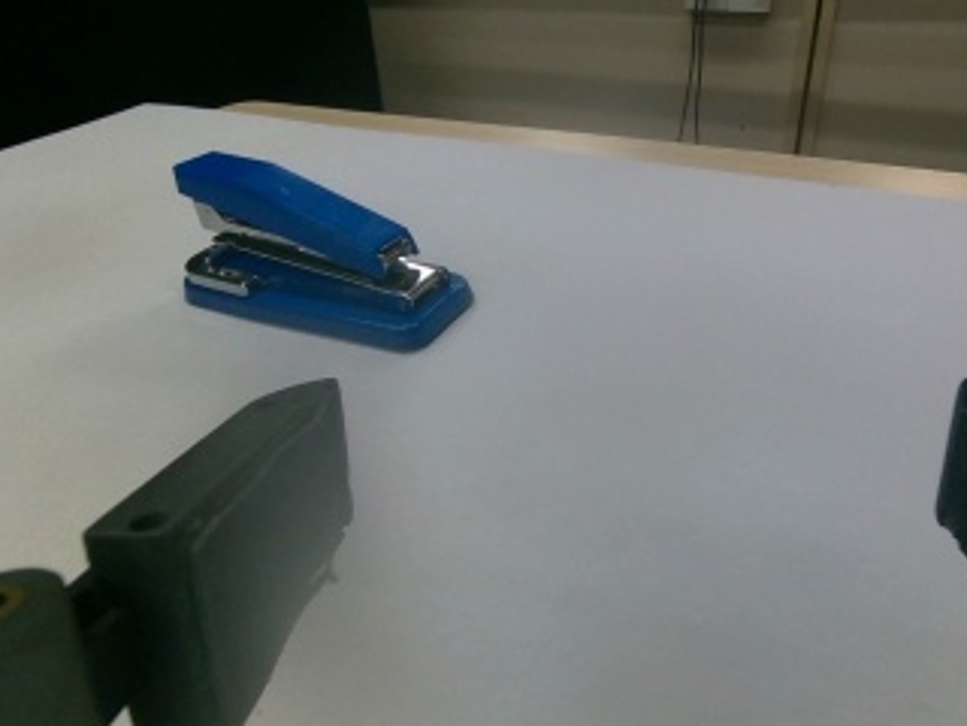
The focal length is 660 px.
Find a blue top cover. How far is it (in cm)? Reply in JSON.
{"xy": [255, 192], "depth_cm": 26.7}
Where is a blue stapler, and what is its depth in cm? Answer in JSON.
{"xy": [309, 264], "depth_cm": 27.6}
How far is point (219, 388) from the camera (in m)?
0.248
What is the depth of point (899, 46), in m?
1.267
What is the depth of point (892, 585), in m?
0.168
